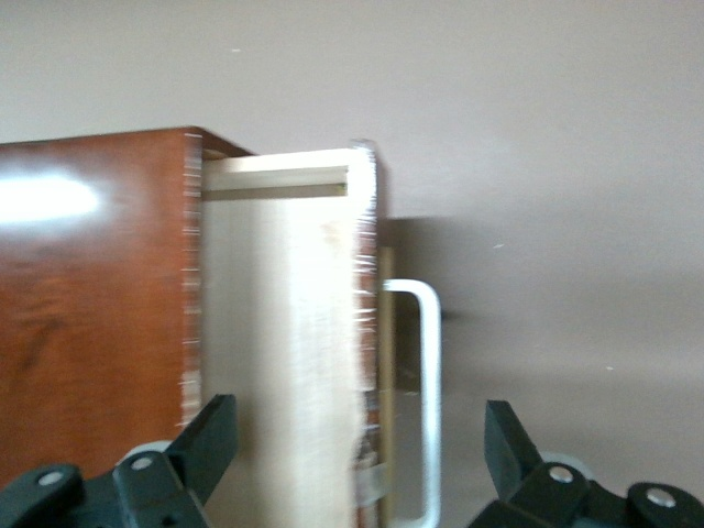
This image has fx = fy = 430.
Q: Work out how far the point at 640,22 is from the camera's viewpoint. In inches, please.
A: 14.3 in
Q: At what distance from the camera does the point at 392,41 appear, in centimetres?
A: 42.2 cm
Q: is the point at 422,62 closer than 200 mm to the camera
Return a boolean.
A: False
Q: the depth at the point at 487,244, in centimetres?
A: 39.8 cm
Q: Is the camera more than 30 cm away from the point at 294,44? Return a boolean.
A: True
